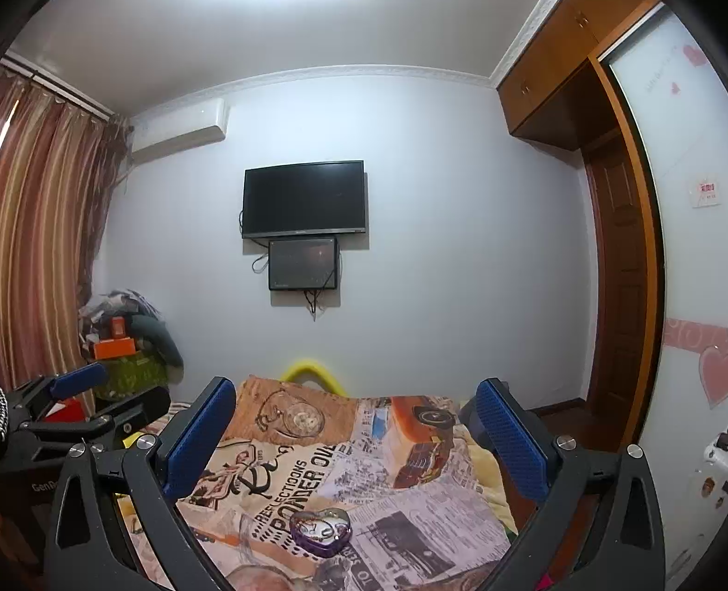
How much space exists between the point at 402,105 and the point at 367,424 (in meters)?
1.863

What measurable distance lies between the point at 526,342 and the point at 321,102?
82.54 inches

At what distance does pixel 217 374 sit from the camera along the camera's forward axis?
162.5cm

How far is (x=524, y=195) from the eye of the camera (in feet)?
5.361

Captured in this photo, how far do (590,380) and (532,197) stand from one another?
4.666 ft

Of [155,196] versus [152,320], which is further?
[155,196]

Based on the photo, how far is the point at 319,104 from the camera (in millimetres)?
1593

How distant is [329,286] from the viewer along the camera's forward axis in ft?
5.122

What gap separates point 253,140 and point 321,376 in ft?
5.144

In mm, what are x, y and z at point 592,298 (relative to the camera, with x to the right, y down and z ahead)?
(1707, 14, 1632)

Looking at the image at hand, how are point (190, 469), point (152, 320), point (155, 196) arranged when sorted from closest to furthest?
point (190, 469)
point (152, 320)
point (155, 196)

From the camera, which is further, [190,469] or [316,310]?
[316,310]

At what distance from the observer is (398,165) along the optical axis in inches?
63.60

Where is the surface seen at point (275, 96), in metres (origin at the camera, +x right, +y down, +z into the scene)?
(-0.600, -1.396, 1.581)

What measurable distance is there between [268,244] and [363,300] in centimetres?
64.7

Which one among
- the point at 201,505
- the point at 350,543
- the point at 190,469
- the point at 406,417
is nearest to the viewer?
the point at 190,469

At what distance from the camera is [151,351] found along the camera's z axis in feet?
4.649

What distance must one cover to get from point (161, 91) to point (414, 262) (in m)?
2.346

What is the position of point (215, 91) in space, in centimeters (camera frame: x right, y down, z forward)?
(-110.6, -156.9, 155.4)

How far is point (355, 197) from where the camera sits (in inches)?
61.04

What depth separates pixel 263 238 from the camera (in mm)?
1609

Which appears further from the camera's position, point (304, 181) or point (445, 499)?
point (304, 181)

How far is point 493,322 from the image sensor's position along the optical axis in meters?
1.652
